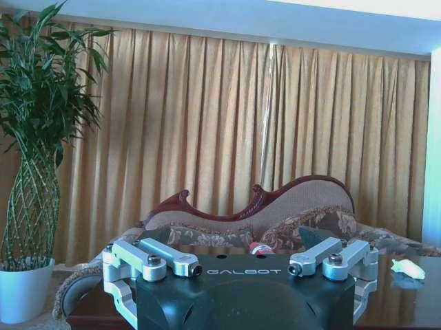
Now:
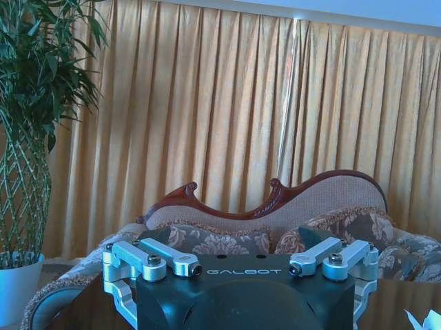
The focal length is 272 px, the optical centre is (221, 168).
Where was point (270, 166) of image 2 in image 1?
[254, 173]
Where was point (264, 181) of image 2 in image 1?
[249, 187]
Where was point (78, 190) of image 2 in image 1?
[80, 200]
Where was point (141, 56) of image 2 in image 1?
[136, 78]
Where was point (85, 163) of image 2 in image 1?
[86, 176]
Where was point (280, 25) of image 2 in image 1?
[258, 49]
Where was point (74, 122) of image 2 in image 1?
[78, 139]
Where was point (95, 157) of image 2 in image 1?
[95, 170]
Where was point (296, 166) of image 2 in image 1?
[277, 172]
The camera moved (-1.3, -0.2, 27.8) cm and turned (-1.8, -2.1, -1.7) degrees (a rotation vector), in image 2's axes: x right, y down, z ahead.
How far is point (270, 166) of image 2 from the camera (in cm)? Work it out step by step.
In image 1: (254, 173)
Lens distortion: small
With the camera's turn undone = (254, 173) rotated by (1.8, 2.1, 1.7) degrees = (264, 166)
Disparity in x = 264 − 270 = -6 px, too small to triangulate
Estimated depth ≈ 237.8 cm
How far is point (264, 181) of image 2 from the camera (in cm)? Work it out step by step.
In image 1: (249, 187)
Lens distortion: small
With the camera's turn undone = (249, 187) rotated by (1.8, 2.1, 1.7) degrees = (259, 179)
Disparity in x = 259 − 264 = -5 px, too small to triangulate
Estimated depth ≈ 236.3 cm
